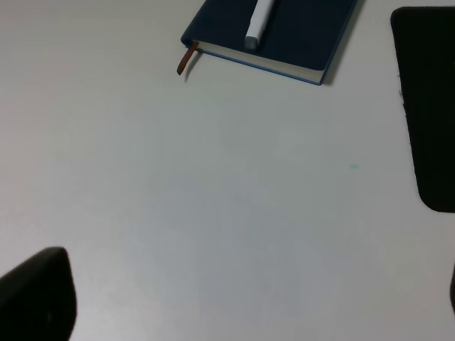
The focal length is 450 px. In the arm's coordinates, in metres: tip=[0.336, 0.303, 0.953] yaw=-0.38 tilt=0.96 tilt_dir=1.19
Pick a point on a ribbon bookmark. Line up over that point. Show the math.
Ribbon bookmark: pixel (185, 59)
Where the gripper would land: below the image
Error right in the image ≈ -0.062 m
Error up in the image ≈ 0.294 m
Image right, in the arm's axes = (cos(yaw), sin(yaw)) = (cos(-0.38), sin(-0.38)) = (0.929, -0.371)
Image up, in the arm's axes = (-sin(yaw), cos(yaw)) = (0.371, 0.929)
Move = error right × image right + error up × image up = -0.062 × (0.929, -0.371) + 0.294 × (0.371, 0.929) = (0.051, 0.296) m
Target = tip + move = (0.336, 0.303) + (0.051, 0.296) = (0.387, 0.599) m
Length of the move = √(0.051² + 0.296²) = 0.300 m
Lined up to begin with (within 0.02 m)? 0.300 ≥ 0.02, so no
